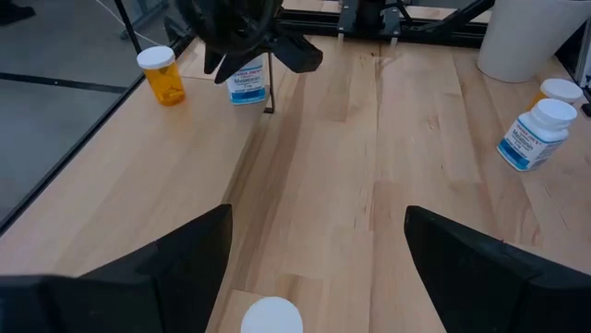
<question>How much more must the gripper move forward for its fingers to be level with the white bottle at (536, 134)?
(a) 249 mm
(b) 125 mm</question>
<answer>a</answer>
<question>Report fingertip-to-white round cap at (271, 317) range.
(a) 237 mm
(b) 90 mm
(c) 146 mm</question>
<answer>c</answer>
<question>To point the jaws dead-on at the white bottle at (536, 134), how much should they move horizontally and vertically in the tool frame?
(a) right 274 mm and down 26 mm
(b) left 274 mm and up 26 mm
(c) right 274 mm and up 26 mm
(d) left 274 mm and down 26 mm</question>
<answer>a</answer>
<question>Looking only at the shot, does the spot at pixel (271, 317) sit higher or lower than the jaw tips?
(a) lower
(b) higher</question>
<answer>a</answer>
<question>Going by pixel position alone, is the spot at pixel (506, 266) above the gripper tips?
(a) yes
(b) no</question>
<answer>b</answer>
